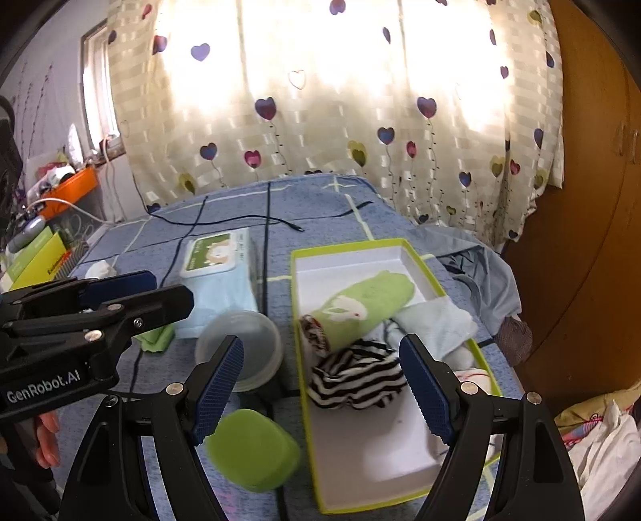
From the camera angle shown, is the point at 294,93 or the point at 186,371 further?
the point at 294,93

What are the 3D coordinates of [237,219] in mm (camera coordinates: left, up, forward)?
(166, 106, 471)

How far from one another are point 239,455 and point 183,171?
647mm

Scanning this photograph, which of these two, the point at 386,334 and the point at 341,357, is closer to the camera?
the point at 341,357

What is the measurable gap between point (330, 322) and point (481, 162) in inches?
28.15

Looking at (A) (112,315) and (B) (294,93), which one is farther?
(B) (294,93)

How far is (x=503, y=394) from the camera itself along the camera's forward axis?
6.58 inches

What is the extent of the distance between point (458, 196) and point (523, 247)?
1.225 feet

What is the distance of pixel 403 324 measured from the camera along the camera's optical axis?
209 millimetres

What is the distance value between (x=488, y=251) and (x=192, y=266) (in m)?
0.691

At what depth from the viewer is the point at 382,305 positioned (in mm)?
213

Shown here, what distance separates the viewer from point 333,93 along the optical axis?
0.491 meters

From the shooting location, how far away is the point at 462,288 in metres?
0.602

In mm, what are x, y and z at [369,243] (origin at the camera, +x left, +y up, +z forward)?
(-65, 38, 319)

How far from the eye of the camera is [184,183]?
562 mm

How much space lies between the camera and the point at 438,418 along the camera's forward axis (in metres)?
0.065

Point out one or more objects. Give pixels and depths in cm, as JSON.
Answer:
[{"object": "green-rimmed box", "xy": [405, 247], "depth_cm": 31.3}]

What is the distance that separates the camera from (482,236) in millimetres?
736
